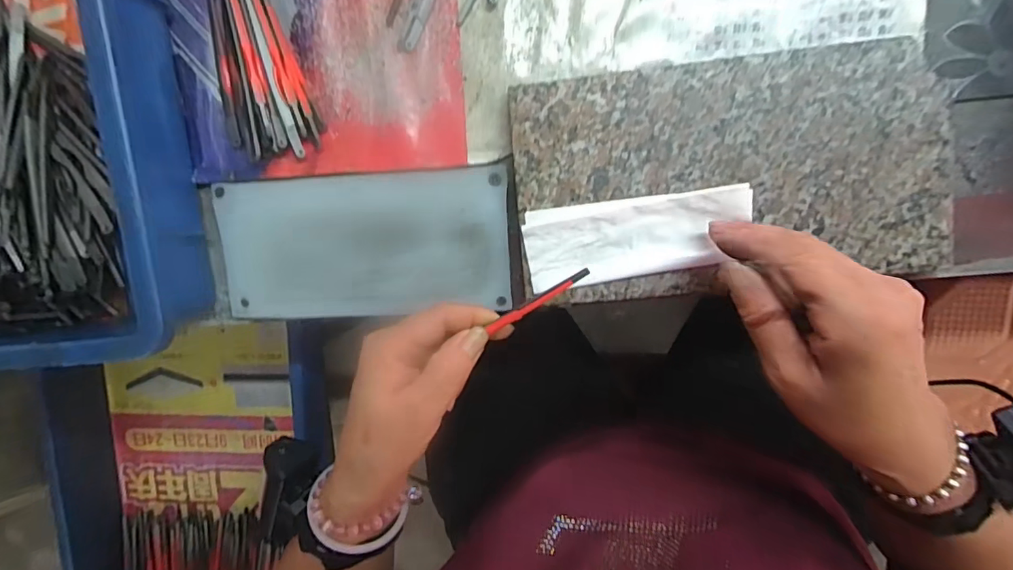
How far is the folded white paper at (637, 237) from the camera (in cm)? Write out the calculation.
Opposite edges: (525, 253), (751, 220)
Real span ≈ 13.6 cm
Span in the image = √((751 - 525)² + (253 - 220)²) = 228 px
Focal length ≈ 500 px
Distance from the camera = focal length · real span / span in the image = 500 · 13.6 / 228 = 29.8 cm
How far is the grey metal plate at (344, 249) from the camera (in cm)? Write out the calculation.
Opposite edges: (211, 245), (512, 230)
Real span ≈ 20.2 cm
Span in the image = √((512 - 211)² + (245 - 230)²) = 301 px
Distance from the camera = focal length · real span / span in the image = 500 · 20.2 / 301 = 33.6 cm
